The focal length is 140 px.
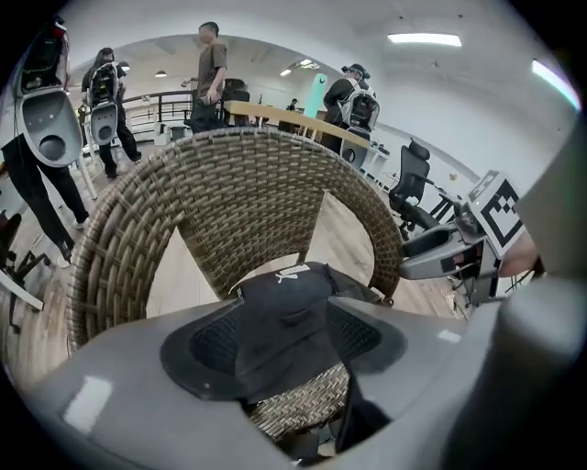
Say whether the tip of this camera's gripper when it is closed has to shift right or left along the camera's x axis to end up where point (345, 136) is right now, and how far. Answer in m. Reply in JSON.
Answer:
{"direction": "right", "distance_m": 0.219}

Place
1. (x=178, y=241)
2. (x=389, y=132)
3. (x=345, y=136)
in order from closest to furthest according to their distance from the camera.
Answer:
(x=345, y=136) < (x=178, y=241) < (x=389, y=132)

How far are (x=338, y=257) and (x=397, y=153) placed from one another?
143.31 inches

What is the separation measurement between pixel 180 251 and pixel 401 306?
1.766 metres

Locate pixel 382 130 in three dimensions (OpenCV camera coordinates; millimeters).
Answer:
(2515, -2840, 2882)

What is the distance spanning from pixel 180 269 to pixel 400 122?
483.5 cm

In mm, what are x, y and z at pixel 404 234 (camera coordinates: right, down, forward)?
(1386, 13, 1435)

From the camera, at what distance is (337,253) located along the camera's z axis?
105.4cm

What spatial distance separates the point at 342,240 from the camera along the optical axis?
117.7 cm

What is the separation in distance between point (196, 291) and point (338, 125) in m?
1.821

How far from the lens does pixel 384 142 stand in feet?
9.663

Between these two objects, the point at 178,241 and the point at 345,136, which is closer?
the point at 345,136

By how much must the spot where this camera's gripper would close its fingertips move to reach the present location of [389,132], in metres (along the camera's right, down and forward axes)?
(2.603, -2.758, 2.642)

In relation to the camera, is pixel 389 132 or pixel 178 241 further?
pixel 389 132

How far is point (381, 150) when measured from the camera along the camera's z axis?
2890 mm

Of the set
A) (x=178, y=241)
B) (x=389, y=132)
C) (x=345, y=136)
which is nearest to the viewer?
(x=345, y=136)

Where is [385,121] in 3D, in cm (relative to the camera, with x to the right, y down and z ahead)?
(251.0, -299.7, 266.3)

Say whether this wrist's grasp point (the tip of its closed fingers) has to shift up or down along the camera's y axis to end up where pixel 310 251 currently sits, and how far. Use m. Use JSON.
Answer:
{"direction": "down", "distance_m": 0.082}

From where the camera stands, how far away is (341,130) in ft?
1.548

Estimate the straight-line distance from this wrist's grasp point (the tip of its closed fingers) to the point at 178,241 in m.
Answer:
1.147

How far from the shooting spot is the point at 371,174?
355.1cm

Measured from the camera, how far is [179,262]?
774 millimetres

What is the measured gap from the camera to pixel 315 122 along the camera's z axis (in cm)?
41.3

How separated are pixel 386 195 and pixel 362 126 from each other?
92.10 inches

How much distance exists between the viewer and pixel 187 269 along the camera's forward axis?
76.6 centimetres

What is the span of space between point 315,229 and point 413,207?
1.092 metres
